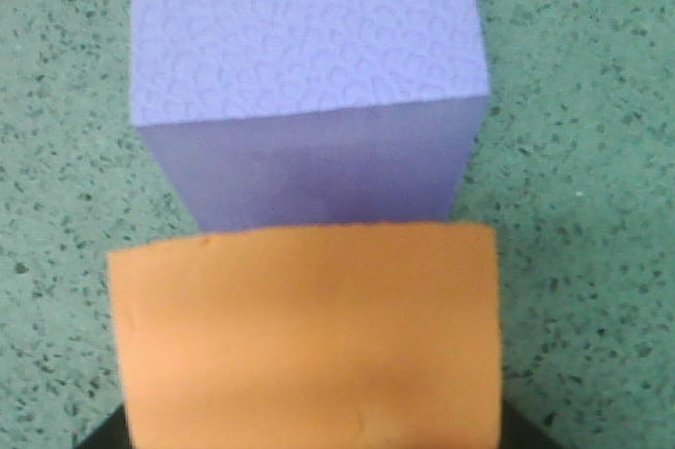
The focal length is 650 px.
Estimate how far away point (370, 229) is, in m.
0.089
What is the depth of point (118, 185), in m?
0.173
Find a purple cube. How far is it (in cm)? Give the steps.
Position in the image: (292, 104)
Edges: (131, 108), (484, 108)
Apparent size = 484 - 131 = 353 px
Actual size ≈ 6.0 cm
Distance = focal length · actual size / apparent size = 650 · 6.0 / 353 = 11.0 cm
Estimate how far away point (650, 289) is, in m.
0.154
